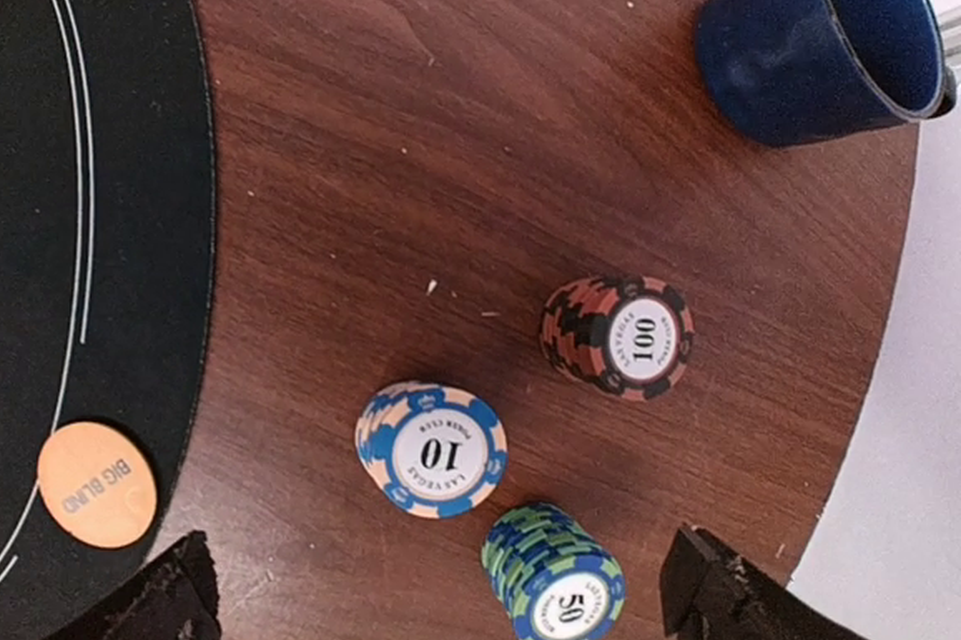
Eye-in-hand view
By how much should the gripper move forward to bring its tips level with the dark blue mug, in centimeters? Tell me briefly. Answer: The dark blue mug: 10.7 cm.
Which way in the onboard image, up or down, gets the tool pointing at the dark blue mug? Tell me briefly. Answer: Up, in its own frame.
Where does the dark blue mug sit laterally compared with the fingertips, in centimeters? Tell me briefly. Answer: Maybe 12.8 cm right.
